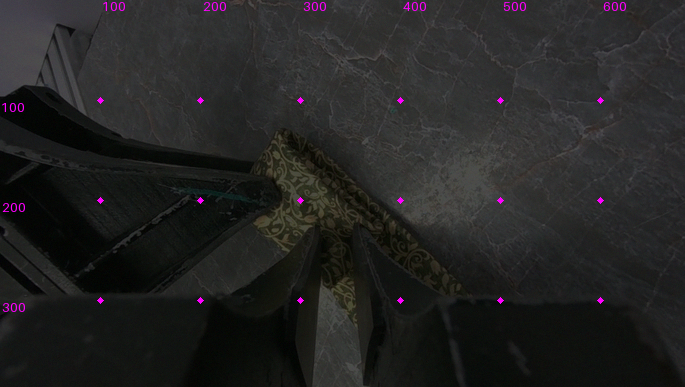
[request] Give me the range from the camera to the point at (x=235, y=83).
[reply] 214 mm.
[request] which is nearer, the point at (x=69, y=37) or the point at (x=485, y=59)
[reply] The point at (x=485, y=59).
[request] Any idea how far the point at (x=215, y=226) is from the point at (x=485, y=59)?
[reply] 126 mm.
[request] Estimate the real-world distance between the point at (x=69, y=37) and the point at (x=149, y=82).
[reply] 220 mm.
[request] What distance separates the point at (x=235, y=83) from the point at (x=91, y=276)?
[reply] 134 mm.
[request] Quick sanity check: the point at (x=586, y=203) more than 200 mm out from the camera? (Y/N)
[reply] N.
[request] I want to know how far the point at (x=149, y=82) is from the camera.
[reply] 276 mm.
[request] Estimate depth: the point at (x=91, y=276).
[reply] 128 mm.
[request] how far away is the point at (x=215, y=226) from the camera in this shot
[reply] 147 mm.
